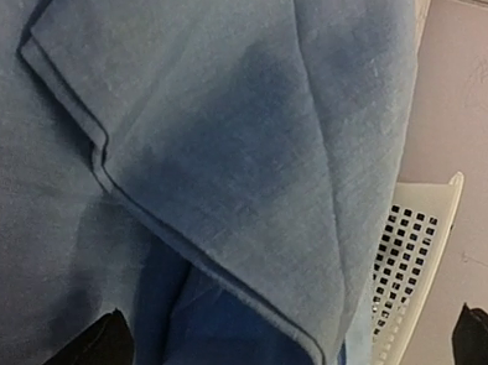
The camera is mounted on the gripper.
I need to move sideways to line up with the white basket seen at x=422, y=213, and the move is thirteen centimetres right.
Ignoring sideways offset, the white basket seen at x=422, y=213 is ahead of the fingertips along the gripper's pointing direction by twenty-six centimetres.
